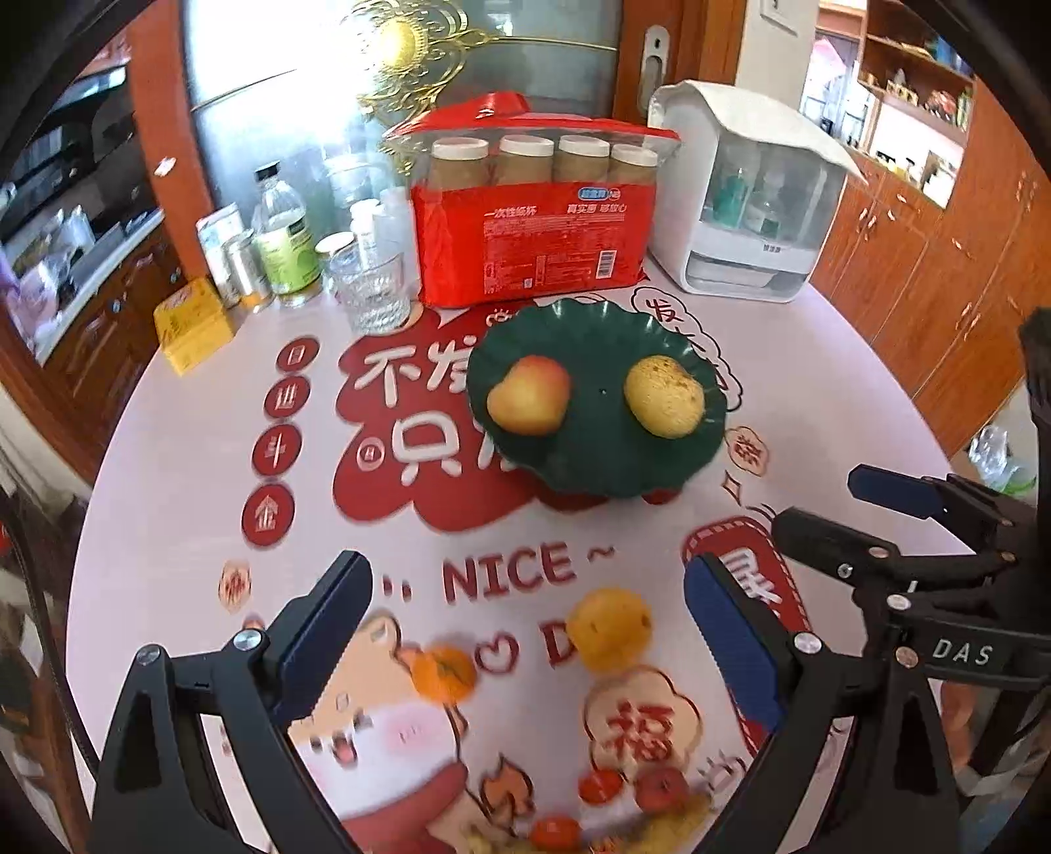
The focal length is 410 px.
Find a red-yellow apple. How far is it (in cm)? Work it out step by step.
Pixel: (529, 403)
Edges: (517, 434), (541, 356)
Size in the image = √((541 - 517)² + (434 - 356)²) = 82 px
Actual size ≈ 6.3 cm
Depth = focal length × actual size / size in the image = 410 × 6.3 / 82 = 31.5 cm
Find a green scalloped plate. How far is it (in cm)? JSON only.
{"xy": [595, 329], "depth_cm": 41.4}
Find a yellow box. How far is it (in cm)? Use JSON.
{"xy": [194, 322], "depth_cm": 37.4}
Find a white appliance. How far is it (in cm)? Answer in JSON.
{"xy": [743, 198], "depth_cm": 39.1}
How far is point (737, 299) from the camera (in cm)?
50.8
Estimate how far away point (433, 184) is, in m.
0.321
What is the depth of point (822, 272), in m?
1.559
